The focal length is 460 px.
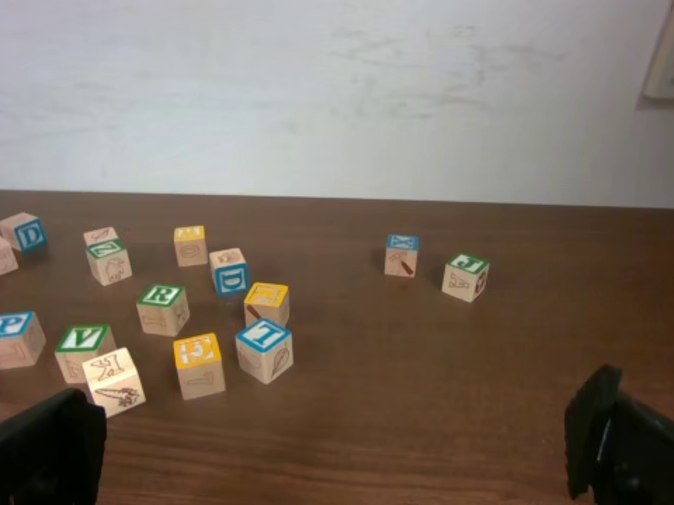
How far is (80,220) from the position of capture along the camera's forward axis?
0.561 m

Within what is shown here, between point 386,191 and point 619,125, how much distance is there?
11.82 inches

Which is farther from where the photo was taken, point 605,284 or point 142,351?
point 605,284

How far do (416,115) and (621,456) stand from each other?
21.57 inches

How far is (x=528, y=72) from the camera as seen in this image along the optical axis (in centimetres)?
55.6

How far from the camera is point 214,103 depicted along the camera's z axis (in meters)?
0.580

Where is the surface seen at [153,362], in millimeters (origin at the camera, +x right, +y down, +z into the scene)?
(-143, 86, 347)

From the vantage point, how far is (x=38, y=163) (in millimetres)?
625

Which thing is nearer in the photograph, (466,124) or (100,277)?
(100,277)

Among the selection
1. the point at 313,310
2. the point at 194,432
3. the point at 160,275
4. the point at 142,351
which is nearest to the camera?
the point at 194,432

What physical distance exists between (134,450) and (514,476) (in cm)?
23.3

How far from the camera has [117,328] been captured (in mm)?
381

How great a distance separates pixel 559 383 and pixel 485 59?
38.8cm

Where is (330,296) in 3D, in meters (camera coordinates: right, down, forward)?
(-0.007, 0.042, 0.432)

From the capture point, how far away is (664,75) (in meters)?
0.547

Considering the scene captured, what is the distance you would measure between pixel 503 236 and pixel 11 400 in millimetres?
506

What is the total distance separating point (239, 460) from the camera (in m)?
0.276

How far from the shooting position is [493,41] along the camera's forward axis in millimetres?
540

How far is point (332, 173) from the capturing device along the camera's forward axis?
626mm

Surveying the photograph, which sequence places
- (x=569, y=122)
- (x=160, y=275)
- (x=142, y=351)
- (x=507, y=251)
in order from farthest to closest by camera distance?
(x=569, y=122), (x=507, y=251), (x=160, y=275), (x=142, y=351)

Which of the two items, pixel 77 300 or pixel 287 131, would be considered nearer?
pixel 77 300

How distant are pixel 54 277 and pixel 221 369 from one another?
253 millimetres

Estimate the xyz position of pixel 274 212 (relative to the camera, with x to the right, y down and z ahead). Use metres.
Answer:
(-0.082, -0.052, 0.593)
